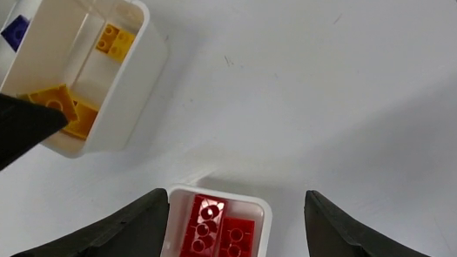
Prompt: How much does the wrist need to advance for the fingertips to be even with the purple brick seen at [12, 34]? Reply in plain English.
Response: In the pointing direction, the distance still to close between the jaws and the purple brick seen at [12, 34] is 0.255 m.

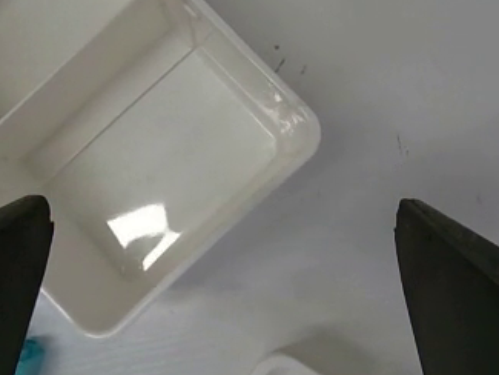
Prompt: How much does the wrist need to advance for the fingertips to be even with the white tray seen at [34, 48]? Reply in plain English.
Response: In the pointing direction, the distance still to close between the jaws and the white tray seen at [34, 48] is 0.198 m.

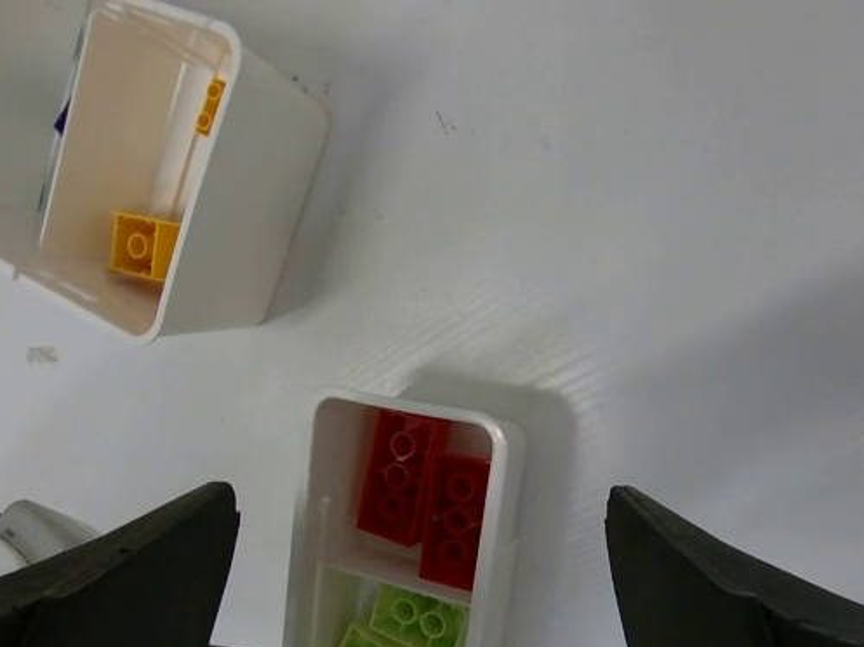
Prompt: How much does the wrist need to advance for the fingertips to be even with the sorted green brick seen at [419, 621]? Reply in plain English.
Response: In the pointing direction, the distance still to close between the jaws and the sorted green brick seen at [419, 621] is 0.061 m.

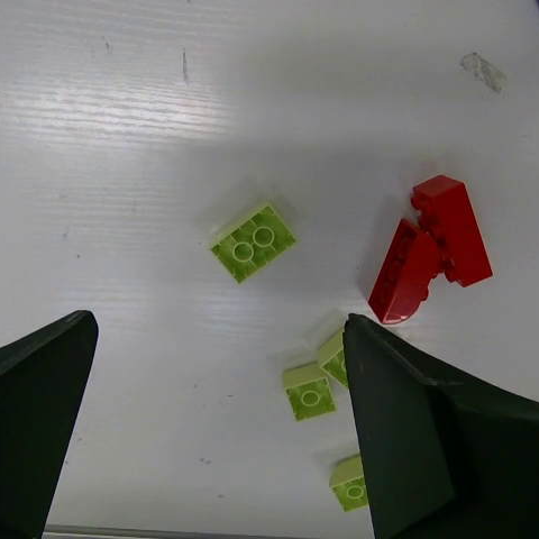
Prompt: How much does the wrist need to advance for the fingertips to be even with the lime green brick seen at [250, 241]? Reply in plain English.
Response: In the pointing direction, the distance still to close between the jaws and the lime green brick seen at [250, 241] is 0.108 m.

